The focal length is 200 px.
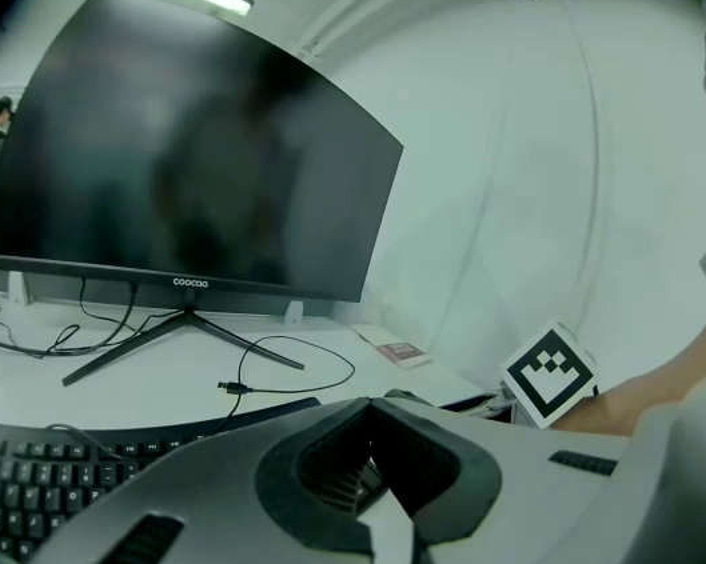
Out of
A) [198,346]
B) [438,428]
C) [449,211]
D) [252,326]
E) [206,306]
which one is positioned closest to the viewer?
[438,428]

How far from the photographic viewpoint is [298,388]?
0.843 feet

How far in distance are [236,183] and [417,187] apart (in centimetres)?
62.2

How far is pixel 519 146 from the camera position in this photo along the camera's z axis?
0.424 metres

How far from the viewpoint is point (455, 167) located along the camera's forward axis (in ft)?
1.885

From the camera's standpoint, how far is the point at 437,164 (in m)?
0.628

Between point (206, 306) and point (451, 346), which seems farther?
point (451, 346)

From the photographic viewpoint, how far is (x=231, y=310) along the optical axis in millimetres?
375

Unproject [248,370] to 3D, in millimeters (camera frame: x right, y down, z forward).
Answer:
(-151, 123, 257)

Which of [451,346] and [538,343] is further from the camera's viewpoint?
[451,346]

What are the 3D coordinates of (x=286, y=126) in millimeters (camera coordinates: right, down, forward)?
(-94, -217, 240)

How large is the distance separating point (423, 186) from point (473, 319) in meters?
0.481

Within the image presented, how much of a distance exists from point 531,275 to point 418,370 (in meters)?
0.356

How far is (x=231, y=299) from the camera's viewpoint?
0.367 meters

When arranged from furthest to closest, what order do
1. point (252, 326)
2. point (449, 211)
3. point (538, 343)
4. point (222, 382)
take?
point (449, 211), point (252, 326), point (222, 382), point (538, 343)

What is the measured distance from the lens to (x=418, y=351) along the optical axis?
52.1cm

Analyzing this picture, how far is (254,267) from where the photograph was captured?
0.272 meters

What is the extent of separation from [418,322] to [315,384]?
0.395 m

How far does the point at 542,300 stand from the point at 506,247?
16.0 centimetres

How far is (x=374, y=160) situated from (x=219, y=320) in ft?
1.382

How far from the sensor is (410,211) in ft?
2.233

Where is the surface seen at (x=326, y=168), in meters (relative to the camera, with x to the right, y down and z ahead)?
(-0.043, -0.180, 0.302)

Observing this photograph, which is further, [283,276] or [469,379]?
[469,379]
